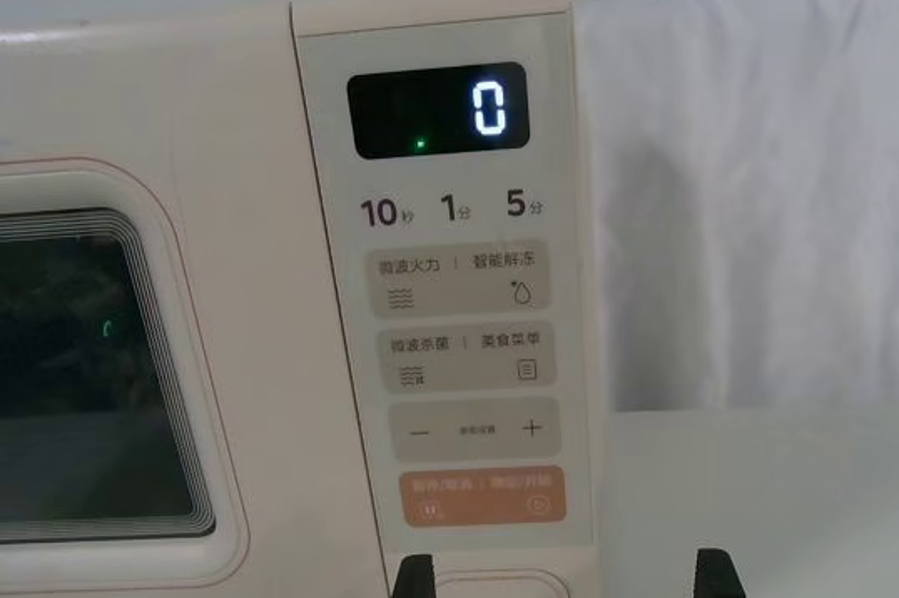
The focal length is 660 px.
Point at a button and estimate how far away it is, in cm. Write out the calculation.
Position in the image: (522, 425)
Edges: (392, 433), (559, 426)
Span in the image = sqrt((559 - 392)^2 + (433 - 426)^2) = 167 px
Real span ≈ 5.8 cm
Distance from the camera = focal length * real span / span in the image = 660 * 5.8 / 167 = 22.9 cm
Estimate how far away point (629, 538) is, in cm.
35.1
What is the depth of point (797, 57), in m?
0.490
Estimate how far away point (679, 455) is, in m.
0.433
